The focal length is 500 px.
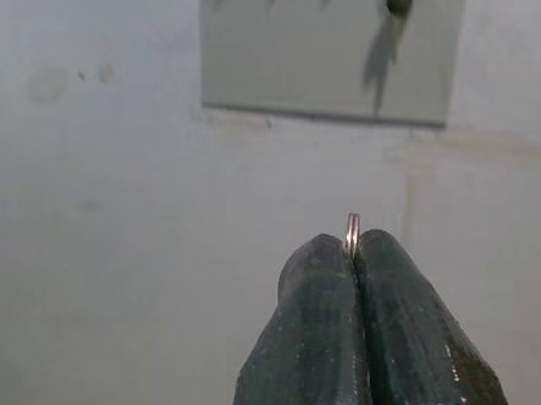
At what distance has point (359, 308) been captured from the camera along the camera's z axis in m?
0.071

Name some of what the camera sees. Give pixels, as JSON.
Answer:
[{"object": "thin silver metal key ring", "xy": [353, 231]}]

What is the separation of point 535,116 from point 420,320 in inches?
19.89

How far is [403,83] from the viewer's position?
52.6 centimetres

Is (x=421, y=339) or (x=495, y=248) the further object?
(x=495, y=248)

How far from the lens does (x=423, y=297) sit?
0.069m

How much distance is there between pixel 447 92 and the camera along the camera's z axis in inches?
20.18

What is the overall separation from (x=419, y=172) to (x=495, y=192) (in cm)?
8.4

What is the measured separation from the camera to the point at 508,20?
479 millimetres

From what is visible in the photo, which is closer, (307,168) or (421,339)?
(421,339)

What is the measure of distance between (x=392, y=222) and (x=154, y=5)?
39.0 centimetres

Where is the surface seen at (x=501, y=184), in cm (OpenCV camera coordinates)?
(24.9, -1.9, 51.8)

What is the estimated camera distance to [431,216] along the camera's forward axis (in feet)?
1.817

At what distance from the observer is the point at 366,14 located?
521mm

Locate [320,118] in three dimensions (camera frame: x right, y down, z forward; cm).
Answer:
(5.8, -9.6, 57.2)

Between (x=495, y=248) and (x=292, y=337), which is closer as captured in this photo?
(x=292, y=337)

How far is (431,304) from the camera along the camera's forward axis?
6.8 cm

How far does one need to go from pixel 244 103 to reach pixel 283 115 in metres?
0.052
